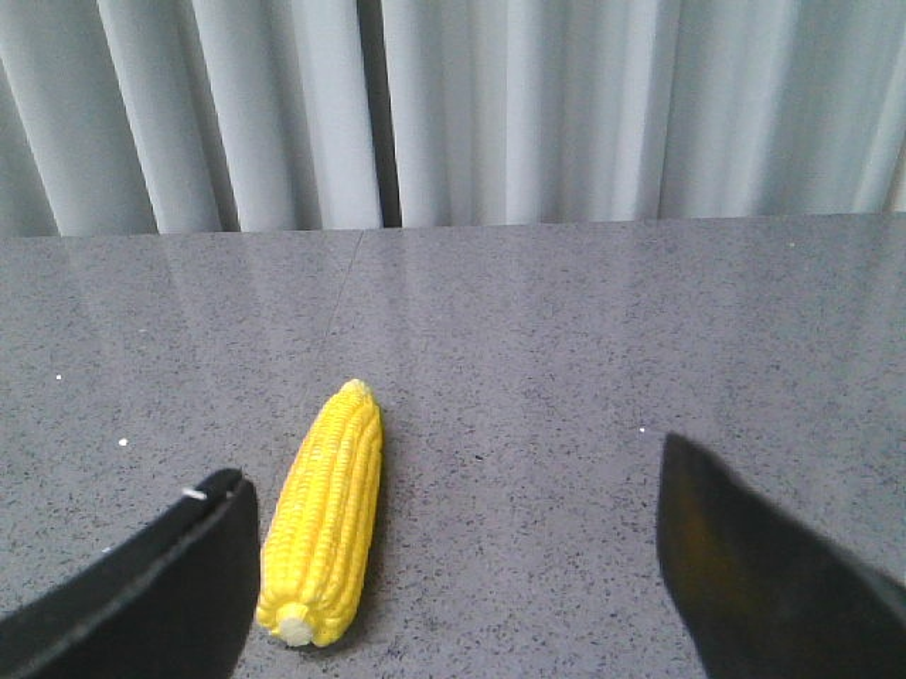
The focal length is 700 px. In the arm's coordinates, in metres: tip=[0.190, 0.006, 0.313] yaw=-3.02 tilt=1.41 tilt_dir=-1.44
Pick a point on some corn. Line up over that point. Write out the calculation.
Corn: at (326, 512)
Where the gripper would land: below the image
Gap right in the image ≈ -0.078 m
Gap up in the image ≈ 0.161 m
Image right, in the arm's axes = (cos(yaw), sin(yaw)) = (cos(-3.02), sin(-3.02)) = (-0.993, -0.121)
Image up, in the arm's axes = (-sin(yaw), cos(yaw)) = (0.121, -0.993)
Move = gap right × image right + gap up × image up = -0.078 × (-0.993, -0.121) + 0.161 × (0.121, -0.993) = (0.097, -0.150) m
New position = tip + move = (0.190, 0.006) + (0.097, -0.150) = (0.287, -0.144) m
Length of the move = √(0.097² + (-0.150)²) = 0.179 m
Lined up to begin with (within 0.02 m)? 0.179 ≥ 0.02, so no
